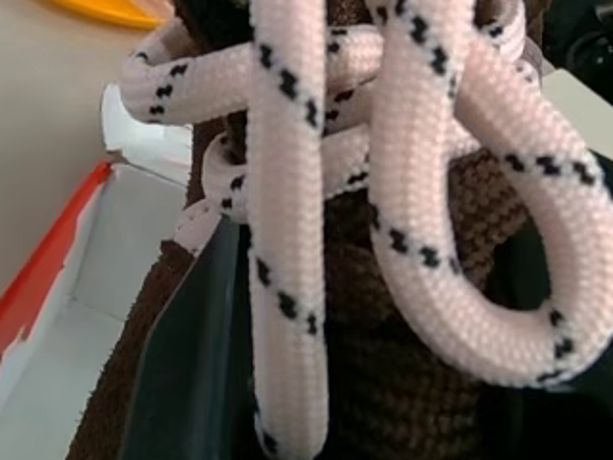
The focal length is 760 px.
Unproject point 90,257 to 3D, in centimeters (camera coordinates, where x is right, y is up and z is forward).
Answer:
(-8.5, -1.0, 30.3)

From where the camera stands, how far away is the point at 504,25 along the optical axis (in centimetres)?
7.0

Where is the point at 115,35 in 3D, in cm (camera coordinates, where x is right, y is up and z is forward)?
(-11.8, 12.1, 45.8)

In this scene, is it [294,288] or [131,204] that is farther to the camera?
[131,204]

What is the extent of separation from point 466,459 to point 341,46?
0.124ft

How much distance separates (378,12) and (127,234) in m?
0.245

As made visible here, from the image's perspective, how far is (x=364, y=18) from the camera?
6.9 cm

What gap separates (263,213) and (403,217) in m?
0.011

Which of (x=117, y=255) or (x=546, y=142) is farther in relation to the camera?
(x=117, y=255)

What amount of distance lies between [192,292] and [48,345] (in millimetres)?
251

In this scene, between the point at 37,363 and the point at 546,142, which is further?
the point at 37,363

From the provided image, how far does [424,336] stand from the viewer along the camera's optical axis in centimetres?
5.9

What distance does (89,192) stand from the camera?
268 millimetres

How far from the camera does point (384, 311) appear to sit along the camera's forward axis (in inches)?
2.66

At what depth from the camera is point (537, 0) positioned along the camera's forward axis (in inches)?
3.04

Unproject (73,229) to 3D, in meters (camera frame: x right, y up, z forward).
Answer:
(-0.081, 0.001, 0.266)

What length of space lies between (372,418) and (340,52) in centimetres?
3.2

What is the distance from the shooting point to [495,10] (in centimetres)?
7.3

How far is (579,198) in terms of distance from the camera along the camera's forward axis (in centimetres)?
5.8

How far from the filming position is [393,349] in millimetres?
67
